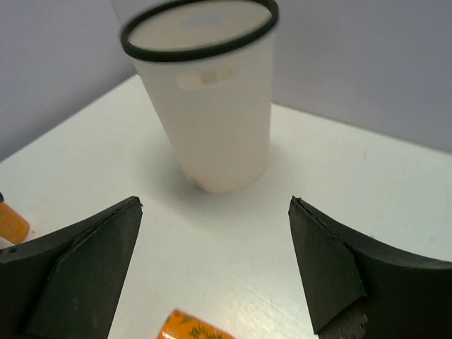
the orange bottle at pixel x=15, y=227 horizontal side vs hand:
left
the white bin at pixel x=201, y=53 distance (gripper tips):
187 mm
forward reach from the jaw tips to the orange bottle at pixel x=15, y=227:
125 mm
